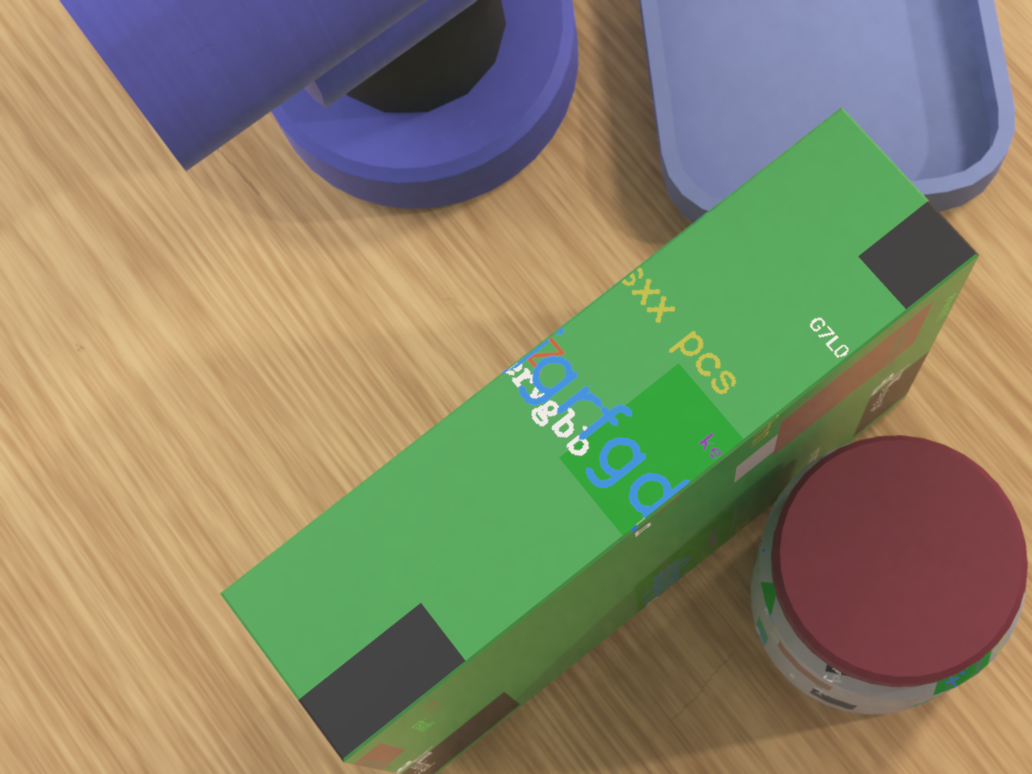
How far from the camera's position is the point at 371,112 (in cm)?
62.9

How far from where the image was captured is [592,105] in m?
0.660

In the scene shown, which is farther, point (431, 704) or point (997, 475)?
point (997, 475)

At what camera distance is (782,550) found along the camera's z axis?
1.696ft

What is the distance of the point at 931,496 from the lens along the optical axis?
1.696 ft

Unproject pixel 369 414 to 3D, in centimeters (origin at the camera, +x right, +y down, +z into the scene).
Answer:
(-5.4, 1.0, 63.8)

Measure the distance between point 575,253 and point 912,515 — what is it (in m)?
0.183

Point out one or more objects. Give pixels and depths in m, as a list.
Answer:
- jar (887, 574): 0.512 m

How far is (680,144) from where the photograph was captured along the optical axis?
0.649 meters

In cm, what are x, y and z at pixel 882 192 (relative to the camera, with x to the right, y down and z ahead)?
(9.9, -5.3, 47.1)

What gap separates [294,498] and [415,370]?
0.211ft

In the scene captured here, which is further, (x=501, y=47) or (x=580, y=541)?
(x=501, y=47)

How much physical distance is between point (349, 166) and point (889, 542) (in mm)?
240

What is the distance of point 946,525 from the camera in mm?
514

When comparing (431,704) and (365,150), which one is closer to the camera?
(431,704)

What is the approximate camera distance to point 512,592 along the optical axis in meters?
0.454

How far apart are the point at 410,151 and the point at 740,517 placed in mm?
176

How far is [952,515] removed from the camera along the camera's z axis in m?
0.515
